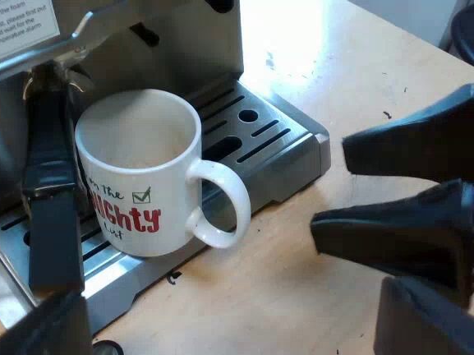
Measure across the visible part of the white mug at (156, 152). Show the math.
Physical size ≈ 11.6 cm
Edges: (139, 91), (183, 245)
Size in pixels = sqrt((183 - 139)^2 + (245 - 91)^2) = 160 px
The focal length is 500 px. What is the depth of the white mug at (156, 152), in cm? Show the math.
Distance = focal length * physical size / size in pixels = 500 * 11.6 / 160 = 36.2 cm
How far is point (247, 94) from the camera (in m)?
0.49
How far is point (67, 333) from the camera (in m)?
0.10
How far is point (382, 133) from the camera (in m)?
0.28
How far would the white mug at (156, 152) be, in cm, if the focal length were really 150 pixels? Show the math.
Distance = focal length * physical size / size in pixels = 150 * 11.6 / 160 = 10.9 cm
